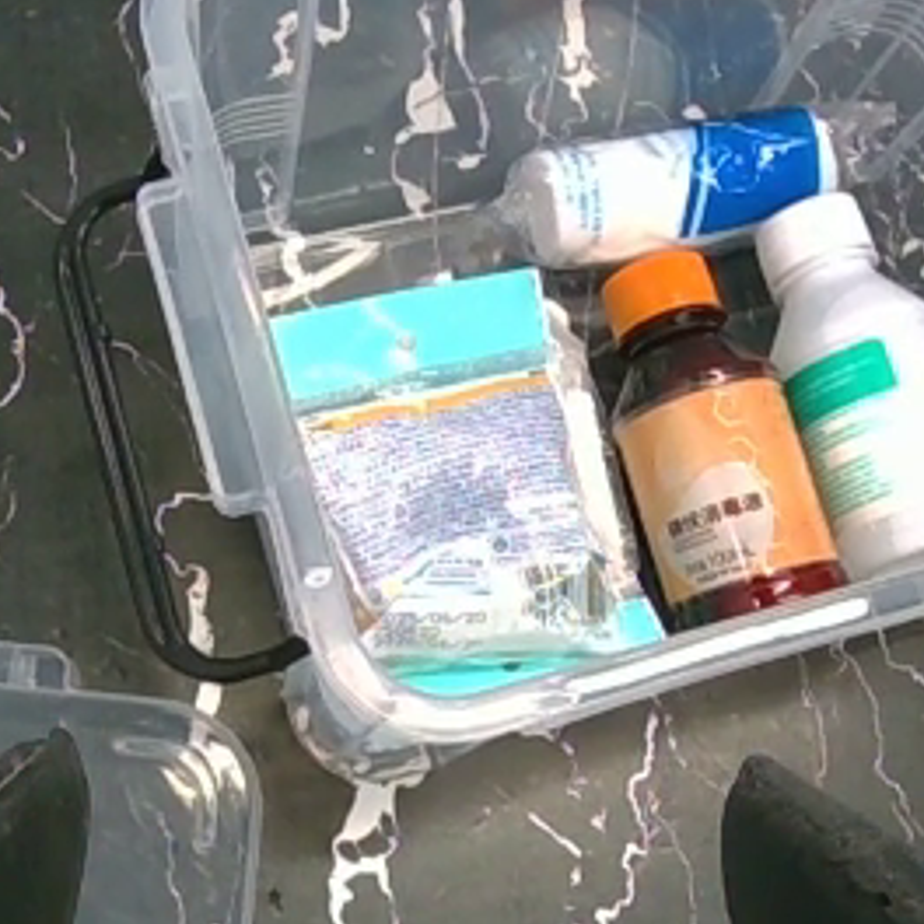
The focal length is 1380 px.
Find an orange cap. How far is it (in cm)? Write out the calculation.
Location: (659, 285)
Edge pixels: (608, 304), (708, 275)
Apparent span = √((708 − 608)² + (304 − 275)²) = 104 px
Real span ≈ 2.7 cm
Distance from the camera = focal length × real span ÷ apparent span = 1380 × 2.7 ÷ 104 = 35.8 cm
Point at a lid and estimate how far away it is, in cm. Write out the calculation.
Location: (824, 225)
Edge pixels: (760, 256), (861, 217)
Apparent span = √((861 − 760)² + (256 − 217)²) = 108 px
Real span ≈ 2.8 cm
Distance from the camera = focal length × real span ÷ apparent span = 1380 × 2.8 ÷ 108 = 35.8 cm
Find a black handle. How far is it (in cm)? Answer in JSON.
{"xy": [75, 285], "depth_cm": 30.1}
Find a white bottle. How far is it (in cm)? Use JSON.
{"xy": [876, 400], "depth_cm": 34.4}
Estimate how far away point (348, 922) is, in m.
0.342
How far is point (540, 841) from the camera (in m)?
0.353
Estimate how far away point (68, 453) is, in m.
0.357
